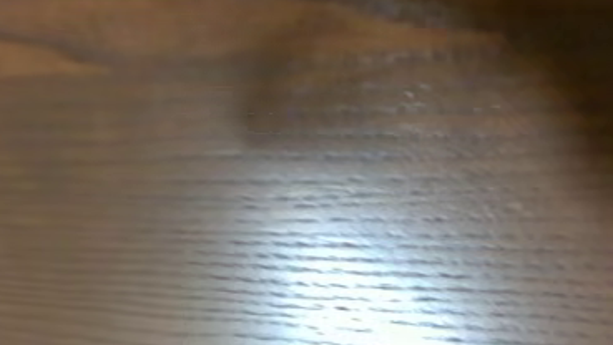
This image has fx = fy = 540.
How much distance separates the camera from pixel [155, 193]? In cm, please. 16 cm
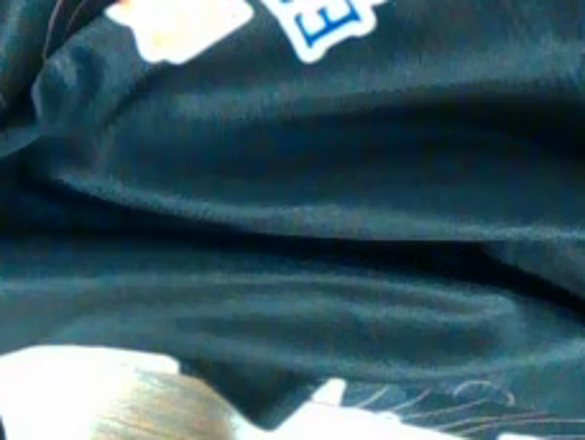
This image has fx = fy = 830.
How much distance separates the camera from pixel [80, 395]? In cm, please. 25 cm
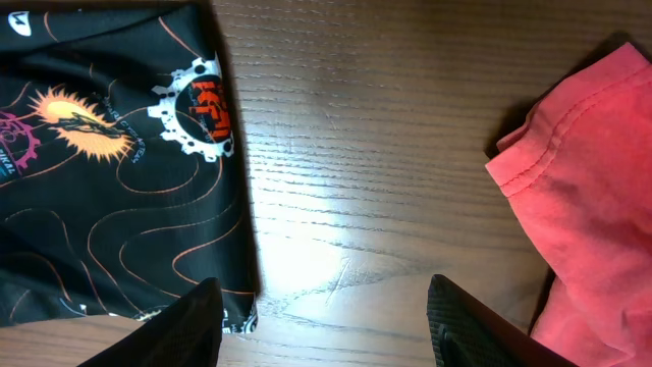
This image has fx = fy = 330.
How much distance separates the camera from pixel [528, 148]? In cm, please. 15 cm
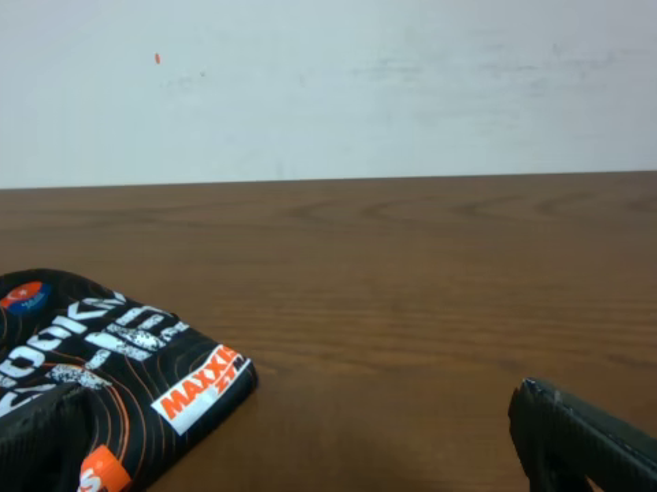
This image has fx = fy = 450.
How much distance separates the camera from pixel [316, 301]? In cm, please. 39 cm
